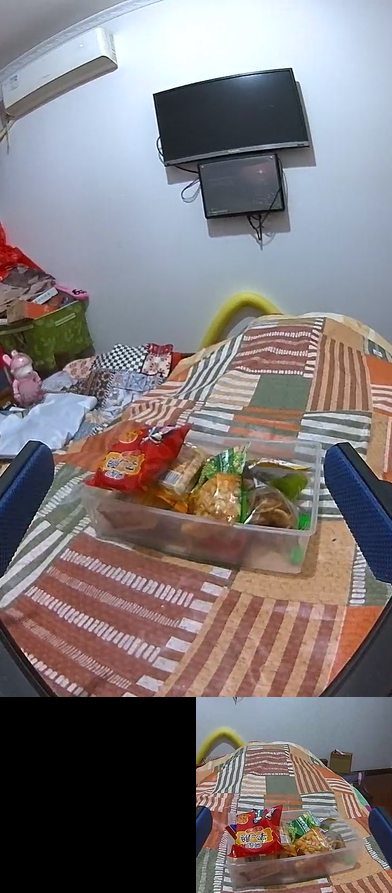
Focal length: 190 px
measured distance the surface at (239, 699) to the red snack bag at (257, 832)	144.6 cm
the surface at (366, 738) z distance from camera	201.5 cm
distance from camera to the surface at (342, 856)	34.0 cm
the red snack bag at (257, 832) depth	31.3 cm
